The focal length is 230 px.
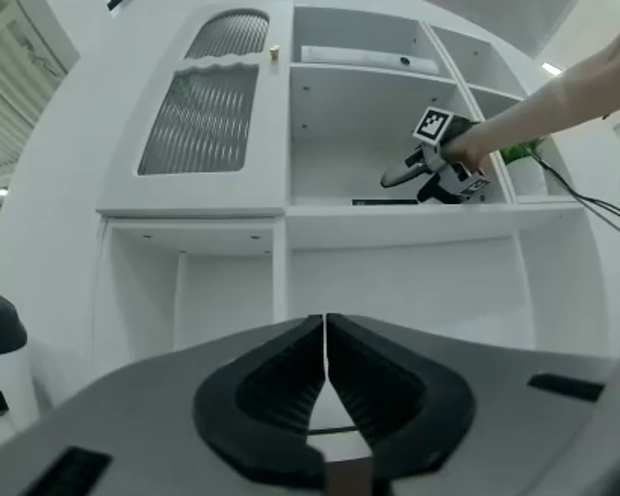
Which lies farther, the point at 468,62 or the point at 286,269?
the point at 468,62

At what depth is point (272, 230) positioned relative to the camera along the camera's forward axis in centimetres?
30.5

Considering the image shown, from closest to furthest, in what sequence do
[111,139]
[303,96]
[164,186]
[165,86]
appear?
[164,186] → [165,86] → [303,96] → [111,139]

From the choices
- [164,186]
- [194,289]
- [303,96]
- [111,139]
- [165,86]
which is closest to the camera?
[164,186]

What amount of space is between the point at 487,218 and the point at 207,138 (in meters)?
0.506

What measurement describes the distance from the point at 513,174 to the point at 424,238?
0.829ft

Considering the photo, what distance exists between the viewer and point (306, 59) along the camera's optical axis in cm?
35.9

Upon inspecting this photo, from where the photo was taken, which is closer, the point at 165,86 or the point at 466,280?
the point at 165,86

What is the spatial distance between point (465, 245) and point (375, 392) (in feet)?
2.001

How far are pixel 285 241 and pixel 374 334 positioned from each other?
22.8cm

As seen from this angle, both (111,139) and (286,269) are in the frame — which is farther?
(111,139)

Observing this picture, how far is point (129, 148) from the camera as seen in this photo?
298mm

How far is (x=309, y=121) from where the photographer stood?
0.515 metres

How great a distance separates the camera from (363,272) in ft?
1.722

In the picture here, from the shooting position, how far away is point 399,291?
52.0 centimetres

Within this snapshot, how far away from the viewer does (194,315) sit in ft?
1.575

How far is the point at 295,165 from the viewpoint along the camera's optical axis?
0.571 meters

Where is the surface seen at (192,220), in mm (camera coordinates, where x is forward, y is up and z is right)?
(295, 34, -161)

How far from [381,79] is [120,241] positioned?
575 mm

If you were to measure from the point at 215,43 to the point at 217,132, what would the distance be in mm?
280

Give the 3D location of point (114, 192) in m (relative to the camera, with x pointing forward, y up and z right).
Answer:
(0.283, 0.069, -0.300)

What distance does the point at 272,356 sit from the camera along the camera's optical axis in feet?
0.245

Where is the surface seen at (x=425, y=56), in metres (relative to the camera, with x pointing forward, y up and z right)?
(0.447, 0.521, 0.327)
